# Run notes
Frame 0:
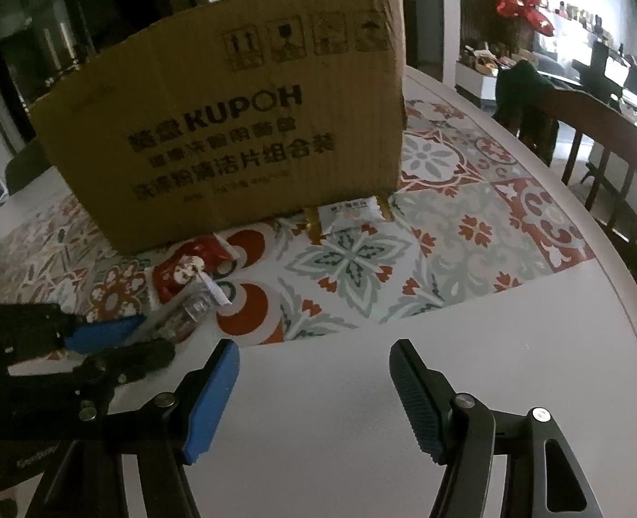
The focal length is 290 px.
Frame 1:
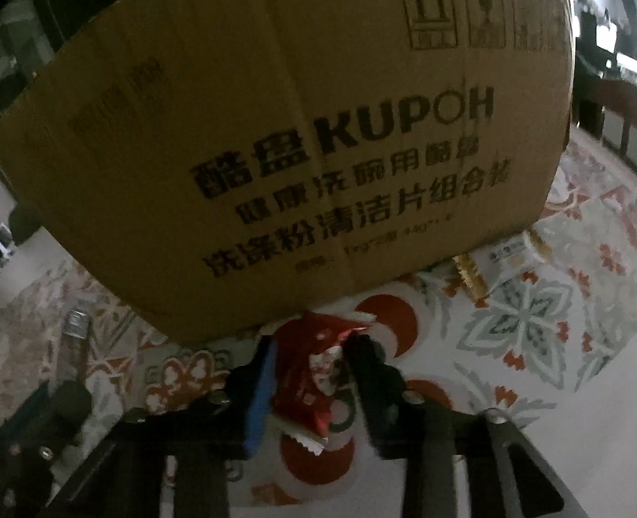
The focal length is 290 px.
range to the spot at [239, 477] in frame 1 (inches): 3.9
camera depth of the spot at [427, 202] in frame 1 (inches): 4.1
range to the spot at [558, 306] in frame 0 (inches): 5.2
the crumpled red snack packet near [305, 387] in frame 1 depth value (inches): 4.2
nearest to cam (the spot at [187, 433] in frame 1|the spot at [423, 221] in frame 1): spot at [187, 433] in frame 1
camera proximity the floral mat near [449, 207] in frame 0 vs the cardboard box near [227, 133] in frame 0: cardboard box
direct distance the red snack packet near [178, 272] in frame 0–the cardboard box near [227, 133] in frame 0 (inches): 3.5
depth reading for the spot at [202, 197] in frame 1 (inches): 3.2
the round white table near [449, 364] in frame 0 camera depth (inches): 4.9
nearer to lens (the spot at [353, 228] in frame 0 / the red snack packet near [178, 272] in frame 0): red snack packet near [178, 272] in frame 0
